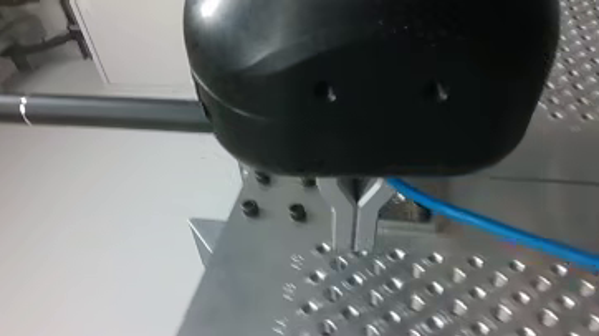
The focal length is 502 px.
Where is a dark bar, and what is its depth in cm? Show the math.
Location: (85, 109)
Opposite edges: (85, 125), (87, 97)
Size in pixels = sqrt((87 - 85)**2 + (125 - 97)**2) = 28 px
True size ~ 2.6 cm
Distance from the camera = focal length * true size / size in pixels = 502 * 2.6 / 28 = 46.6 cm
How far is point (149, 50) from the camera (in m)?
1.653
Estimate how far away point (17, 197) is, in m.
1.409
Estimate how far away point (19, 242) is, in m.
1.285
